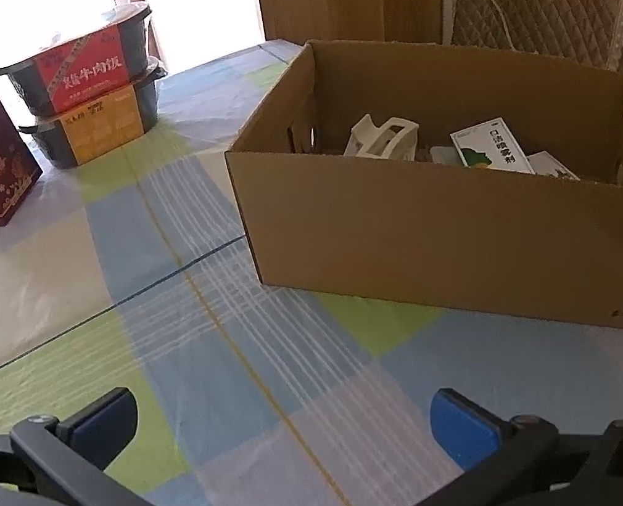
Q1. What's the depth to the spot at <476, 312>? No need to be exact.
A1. Roughly 331 millimeters

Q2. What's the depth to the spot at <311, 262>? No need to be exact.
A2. Roughly 335 millimeters

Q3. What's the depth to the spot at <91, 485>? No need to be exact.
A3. Roughly 66 millimeters

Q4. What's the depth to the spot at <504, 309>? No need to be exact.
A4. Roughly 319 millimeters

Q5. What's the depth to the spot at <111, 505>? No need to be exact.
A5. Roughly 61 millimeters

